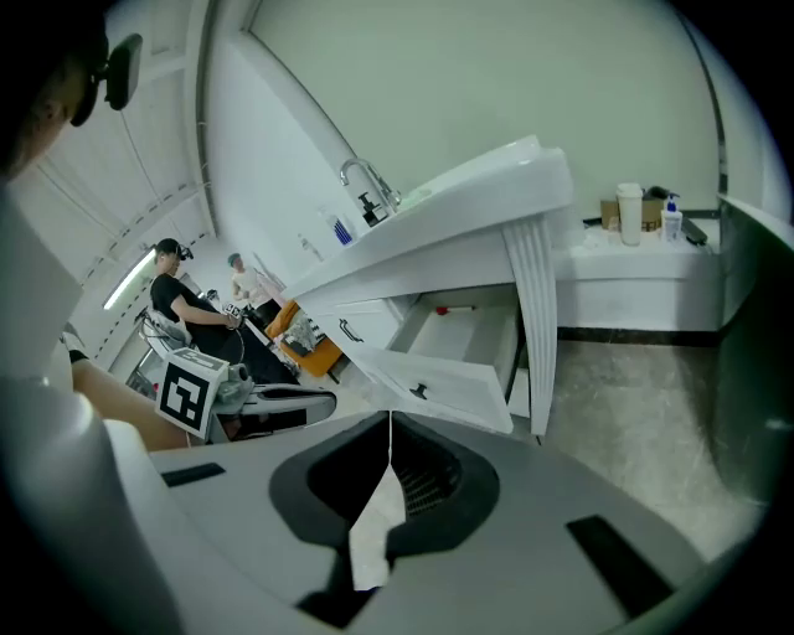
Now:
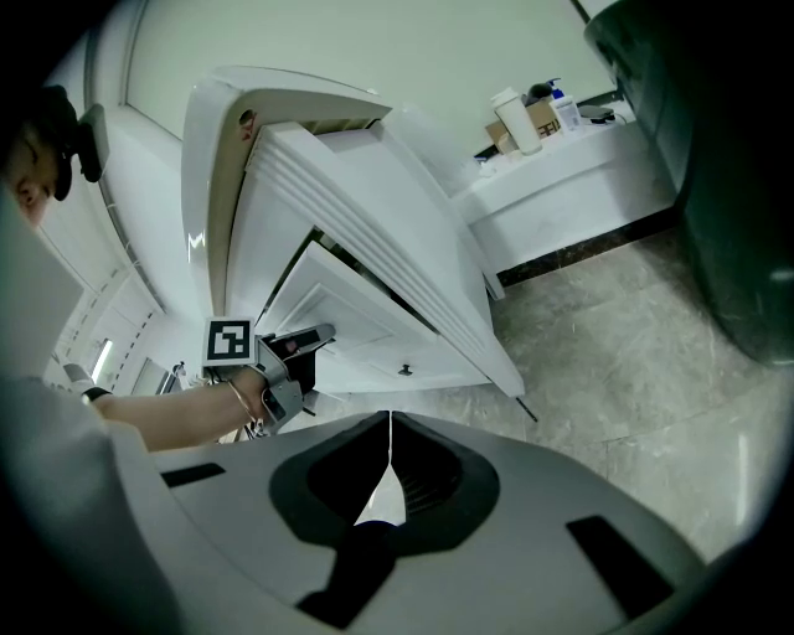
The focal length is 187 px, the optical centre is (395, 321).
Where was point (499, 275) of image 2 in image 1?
[558, 329]
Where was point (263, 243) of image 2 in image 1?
[450, 270]
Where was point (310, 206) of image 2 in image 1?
[521, 280]
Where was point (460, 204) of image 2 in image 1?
[558, 262]
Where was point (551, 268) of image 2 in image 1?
[602, 340]
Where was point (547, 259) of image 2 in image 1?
[602, 332]
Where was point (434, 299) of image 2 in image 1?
[545, 359]
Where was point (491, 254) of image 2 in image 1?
[561, 311]
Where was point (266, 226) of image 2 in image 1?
[468, 264]
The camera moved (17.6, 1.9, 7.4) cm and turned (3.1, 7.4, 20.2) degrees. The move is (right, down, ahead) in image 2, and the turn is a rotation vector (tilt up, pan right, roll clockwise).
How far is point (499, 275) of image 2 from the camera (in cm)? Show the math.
Match in image 1: (558, 329)
Lens distortion: too large to triangulate
Depth by eye ≈ 67.5 cm
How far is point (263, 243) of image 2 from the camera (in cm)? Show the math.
Match in image 1: (450, 270)
Lens distortion: too large to triangulate
Depth by eye ≈ 19.0 cm
